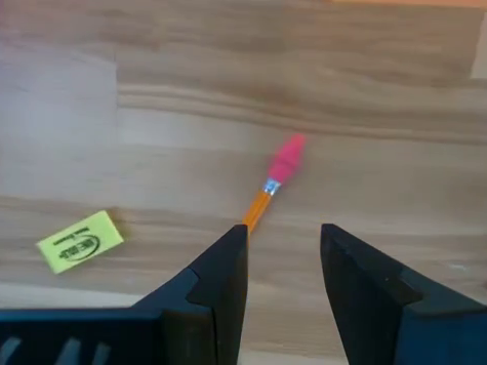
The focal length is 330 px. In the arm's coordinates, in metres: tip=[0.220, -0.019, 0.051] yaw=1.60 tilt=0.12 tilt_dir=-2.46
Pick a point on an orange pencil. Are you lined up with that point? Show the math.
Orange pencil: at (275, 180)
Spot straight below the gripper: (287, 183)
Gap right in the image ≈ -0.006 m
Gap up in the image ≈ 0.002 m
Image right, in the arm's axes = (cos(yaw), sin(yaw)) = (cos(1.60), sin(1.60)) = (-0.029, 1.000)
Image up, in the arm's axes = (-sin(yaw), cos(yaw)) = (-1.000, -0.029)
Move = gap right · image right + gap up · image up = -0.006 · (-0.029, 1.000) + 0.002 · (-1.000, -0.029) = (-0.002, -0.006) m
New position = tip + move = (0.220, -0.019) + (-0.002, -0.006) = (0.218, -0.025) m
Length of the move = √((-0.002)² + (-0.006)²) = 0.006 m
Lined up (within 0.02 m)? 0.006 < 0.02, so yes
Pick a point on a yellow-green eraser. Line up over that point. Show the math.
Yellow-green eraser: at (81, 242)
Spot straight below the gripper: (287, 183)
Gap right in the image ≈ -0.110 m
Gap up in the image ≈ -0.032 m
Image right, in the arm's axes = (cos(yaw), sin(yaw)) = (cos(1.60), sin(1.60)) = (-0.029, 1.000)
Image up, in the arm's axes = (-sin(yaw), cos(yaw)) = (-1.000, -0.029)
Move = gap right · image right + gap up · image up = -0.110 · (-0.029, 1.000) + (-0.032) · (-1.000, -0.029) = (0.035, -0.109) m
New position = tip + move = (0.220, -0.019) + (0.035, -0.109) = (0.255, -0.128) m
Length of the move = √(0.035² + (-0.109)²) = 0.114 m
Already lined up (within 0.02 m)? 0.114 ≥ 0.02, so no
